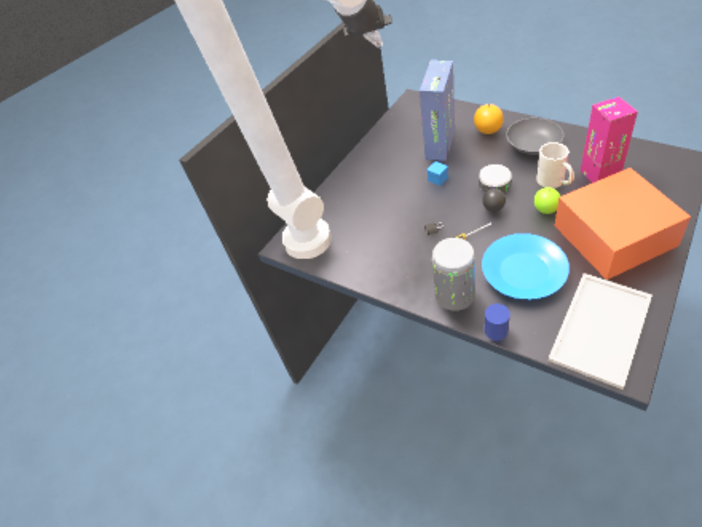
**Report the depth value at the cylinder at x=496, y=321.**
That's 1.04 meters.

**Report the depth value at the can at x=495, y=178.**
That's 1.34 meters.

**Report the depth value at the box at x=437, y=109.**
That's 1.35 meters.

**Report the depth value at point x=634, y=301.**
That's 1.07 meters.

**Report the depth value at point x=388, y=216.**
That's 1.36 meters.

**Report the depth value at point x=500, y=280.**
That's 1.16 meters.

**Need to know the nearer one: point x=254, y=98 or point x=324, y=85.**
Closer: point x=254, y=98

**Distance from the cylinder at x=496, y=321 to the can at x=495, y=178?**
Just about 0.45 meters.

